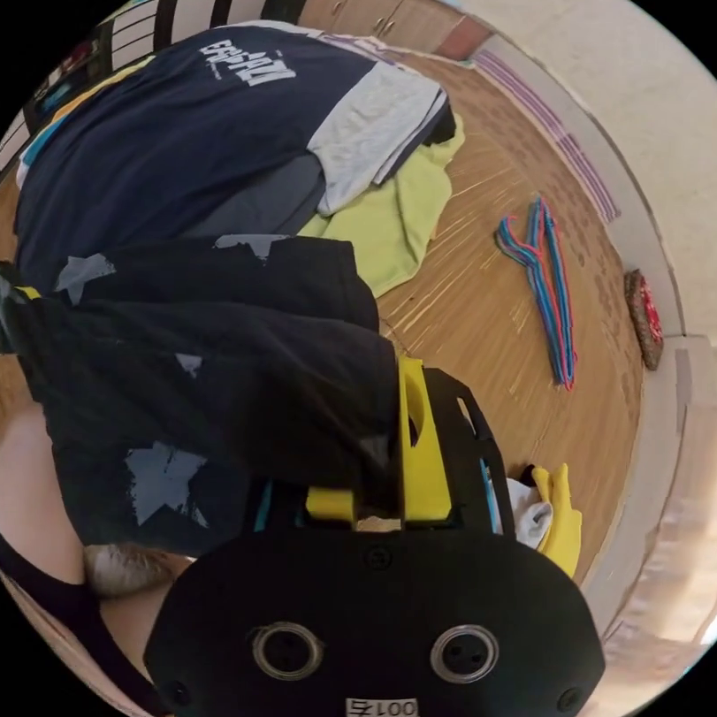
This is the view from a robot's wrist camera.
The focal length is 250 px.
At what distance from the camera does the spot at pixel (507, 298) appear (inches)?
14.4 inches.
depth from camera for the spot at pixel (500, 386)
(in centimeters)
33.3 centimeters.
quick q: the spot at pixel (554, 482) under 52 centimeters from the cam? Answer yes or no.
Yes.
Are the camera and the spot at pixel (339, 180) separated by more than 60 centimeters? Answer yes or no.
No.
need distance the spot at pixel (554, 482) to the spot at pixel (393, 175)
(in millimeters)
447 millimeters.
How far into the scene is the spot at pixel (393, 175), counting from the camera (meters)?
0.246 meters.
